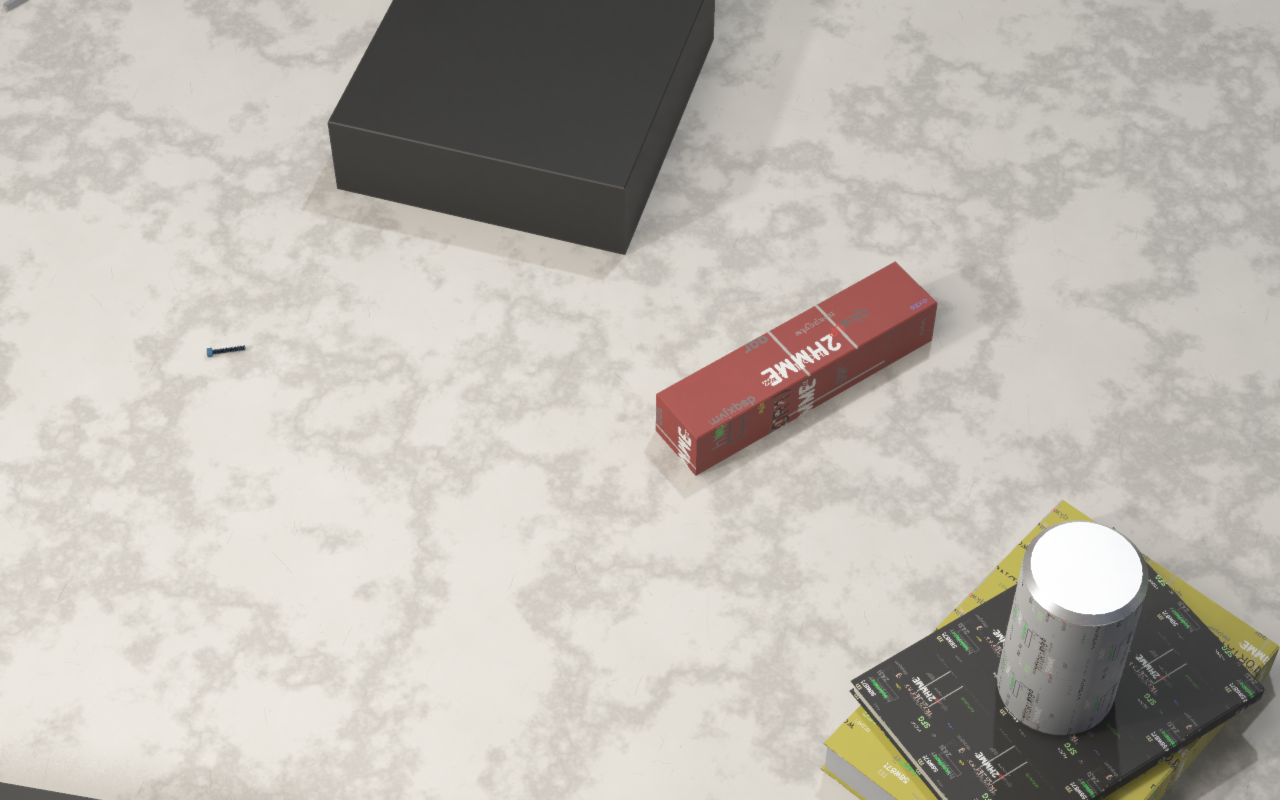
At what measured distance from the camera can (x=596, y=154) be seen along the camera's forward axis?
1.575 metres

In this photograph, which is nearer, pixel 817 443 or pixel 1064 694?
pixel 1064 694

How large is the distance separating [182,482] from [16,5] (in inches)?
18.08

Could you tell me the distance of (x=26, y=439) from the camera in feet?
4.972

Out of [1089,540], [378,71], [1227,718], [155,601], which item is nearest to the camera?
[1089,540]

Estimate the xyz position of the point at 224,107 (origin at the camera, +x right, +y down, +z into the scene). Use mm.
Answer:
(-293, -206, 1694)

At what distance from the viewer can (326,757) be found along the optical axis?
1.376 metres

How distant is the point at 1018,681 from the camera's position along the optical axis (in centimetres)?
131.4

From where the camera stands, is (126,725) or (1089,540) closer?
(1089,540)

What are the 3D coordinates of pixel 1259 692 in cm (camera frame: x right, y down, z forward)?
(34.9, 16.5, 135.5)

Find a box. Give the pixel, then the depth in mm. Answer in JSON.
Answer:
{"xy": [794, 367], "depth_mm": 1500}

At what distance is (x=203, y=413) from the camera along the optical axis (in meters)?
1.528

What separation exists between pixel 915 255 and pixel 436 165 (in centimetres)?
32.5

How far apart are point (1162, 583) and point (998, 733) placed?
5.68 inches

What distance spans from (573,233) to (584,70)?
11.2 cm

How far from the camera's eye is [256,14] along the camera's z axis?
5.748 ft

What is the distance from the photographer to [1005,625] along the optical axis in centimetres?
138.2

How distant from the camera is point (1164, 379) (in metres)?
1.544
